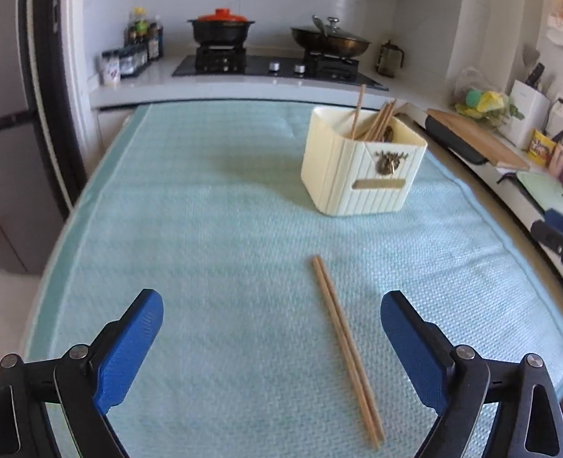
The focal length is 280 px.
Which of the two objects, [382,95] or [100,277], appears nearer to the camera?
[100,277]

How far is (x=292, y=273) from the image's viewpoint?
332 millimetres

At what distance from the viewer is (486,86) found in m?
0.777

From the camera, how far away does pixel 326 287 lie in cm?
31.8

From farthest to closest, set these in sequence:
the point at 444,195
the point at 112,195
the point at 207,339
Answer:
1. the point at 444,195
2. the point at 112,195
3. the point at 207,339

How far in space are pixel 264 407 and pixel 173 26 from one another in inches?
54.12

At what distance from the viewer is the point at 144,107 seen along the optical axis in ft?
2.196

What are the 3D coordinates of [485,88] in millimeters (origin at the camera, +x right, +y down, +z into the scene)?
(800, -528, 774)

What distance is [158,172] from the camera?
1.478ft

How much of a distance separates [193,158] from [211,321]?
331 mm

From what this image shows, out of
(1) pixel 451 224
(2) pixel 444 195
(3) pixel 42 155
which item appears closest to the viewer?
(1) pixel 451 224

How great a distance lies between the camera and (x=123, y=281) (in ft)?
0.939

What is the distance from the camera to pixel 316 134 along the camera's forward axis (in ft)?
1.300

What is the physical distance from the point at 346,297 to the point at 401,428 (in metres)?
0.165

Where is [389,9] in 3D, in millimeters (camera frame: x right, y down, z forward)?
(577, -1113, 1036)

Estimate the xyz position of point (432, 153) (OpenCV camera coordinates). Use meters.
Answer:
(0.414, -0.199, 0.669)

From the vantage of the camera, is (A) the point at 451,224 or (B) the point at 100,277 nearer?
(B) the point at 100,277

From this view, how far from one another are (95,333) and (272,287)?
0.672 ft

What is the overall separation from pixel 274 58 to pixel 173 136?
76.5cm

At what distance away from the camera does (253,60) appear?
99.3 cm

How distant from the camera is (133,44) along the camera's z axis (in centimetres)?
79.5

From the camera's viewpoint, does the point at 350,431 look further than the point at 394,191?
No

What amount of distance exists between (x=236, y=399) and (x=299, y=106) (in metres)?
0.740
